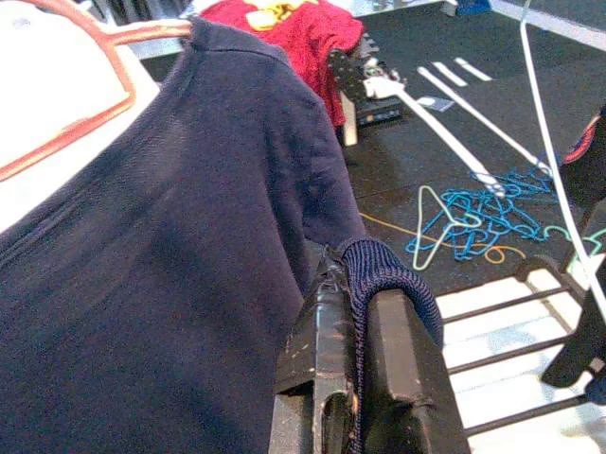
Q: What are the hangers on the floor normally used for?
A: hanging up clothes
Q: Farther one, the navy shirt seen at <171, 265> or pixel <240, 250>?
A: pixel <240, 250>
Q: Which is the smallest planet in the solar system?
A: Mercury
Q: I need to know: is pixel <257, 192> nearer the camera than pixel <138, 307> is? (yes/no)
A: no
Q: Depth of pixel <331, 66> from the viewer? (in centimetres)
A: 105.3 cm
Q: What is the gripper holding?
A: the ribbed edge of a navy garment
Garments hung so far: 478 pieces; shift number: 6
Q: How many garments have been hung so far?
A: 478 pieces
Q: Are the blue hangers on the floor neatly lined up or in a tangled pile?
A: They are in a tangled pile.
